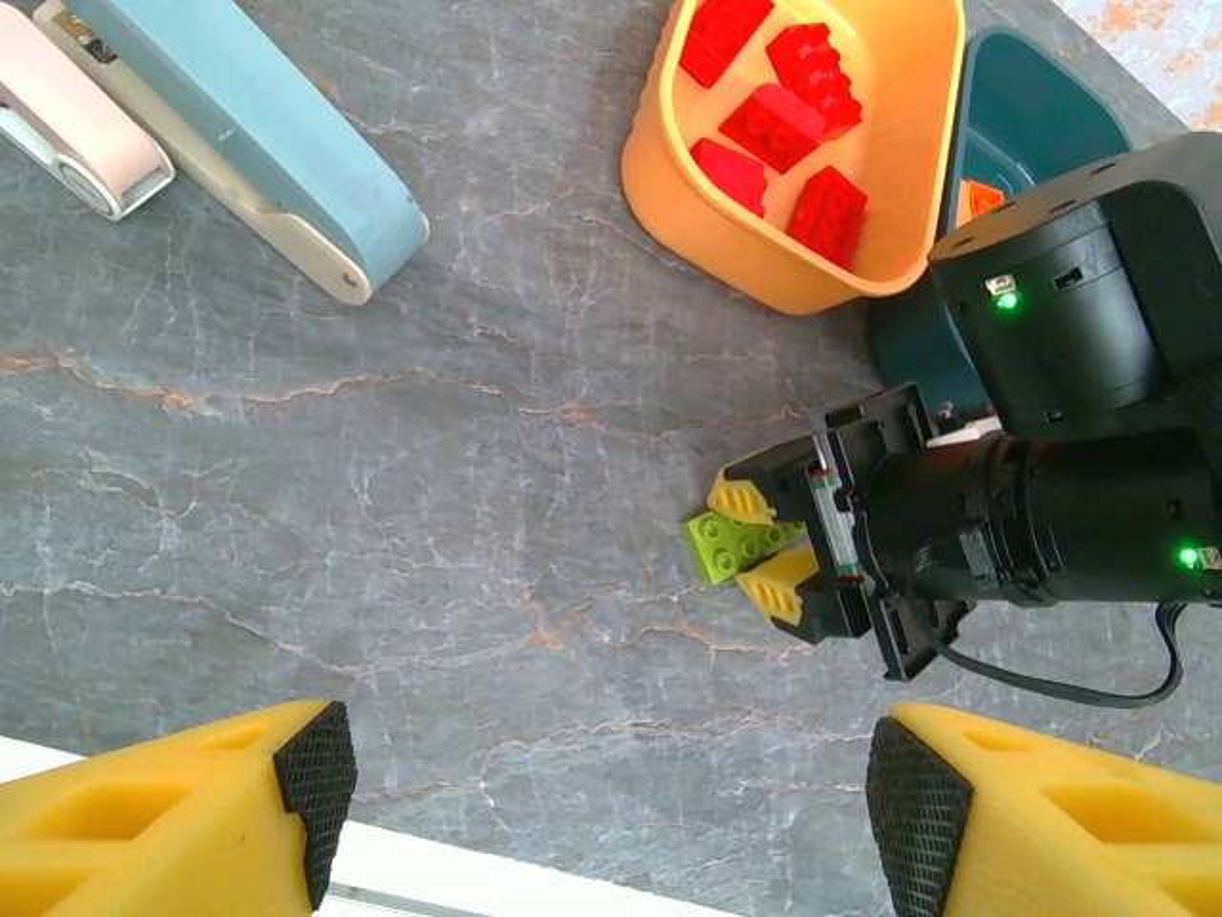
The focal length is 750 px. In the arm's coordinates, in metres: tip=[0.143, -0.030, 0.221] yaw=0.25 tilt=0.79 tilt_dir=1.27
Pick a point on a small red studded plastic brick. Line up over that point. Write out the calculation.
Small red studded plastic brick: pixel (774, 125)
Going straight down, the gripper lands at: (350, 658)
Gap right in the image ~ 0.197 m
Gap up in the image ~ 0.269 m
Image right, in the arm's axes = (cos(yaw), sin(yaw)) = (cos(0.25), sin(0.25)) = (0.969, 0.247)
Image up, in the arm's axes = (-sin(yaw), cos(yaw)) = (-0.247, 0.969)
Move = gap right * image right + gap up * image up = 0.197 * (0.969, 0.247) + 0.269 * (-0.247, 0.969) = (0.124, 0.309) m
Target = tip + move = (0.143, -0.030) + (0.124, 0.309) = (0.267, 0.279) m
Length of the move = sqrt(0.124**2 + 0.309**2) = 0.333 m
Already lined up (within 0.02 m)? 0.333 >= 0.02, so no
